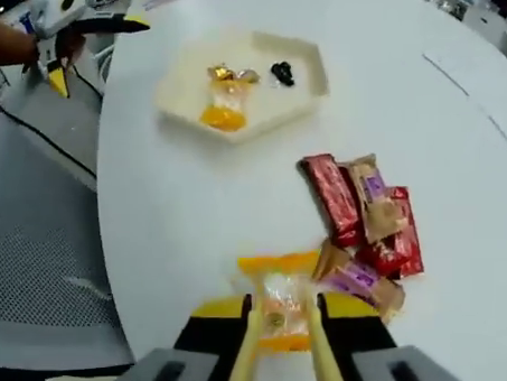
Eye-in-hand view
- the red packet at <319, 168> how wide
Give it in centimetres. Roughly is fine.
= 3
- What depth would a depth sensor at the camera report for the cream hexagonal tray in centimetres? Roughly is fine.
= 26
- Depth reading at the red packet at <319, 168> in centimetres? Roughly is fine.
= 21
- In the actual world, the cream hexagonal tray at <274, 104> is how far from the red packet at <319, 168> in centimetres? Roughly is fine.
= 10
